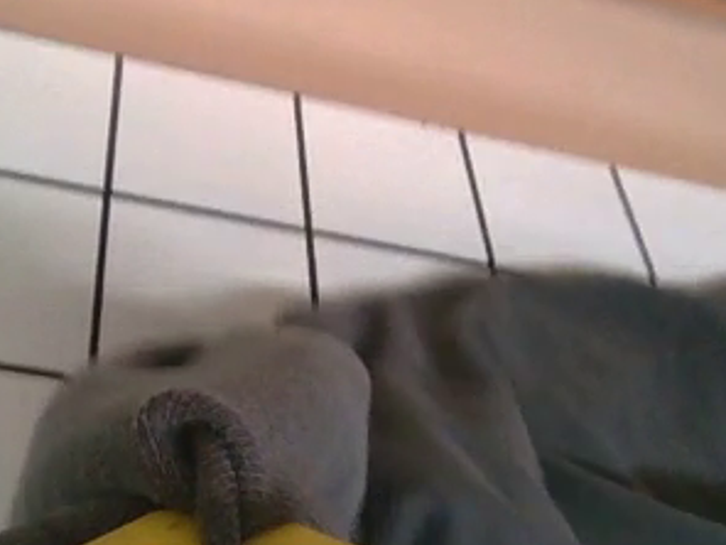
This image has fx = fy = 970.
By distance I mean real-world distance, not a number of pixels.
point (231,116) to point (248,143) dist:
0.02 metres.
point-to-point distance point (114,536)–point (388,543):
0.28 metres.
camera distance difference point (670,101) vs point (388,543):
0.23 metres.
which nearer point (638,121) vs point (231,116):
Point (231,116).
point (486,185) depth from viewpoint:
0.55 metres.
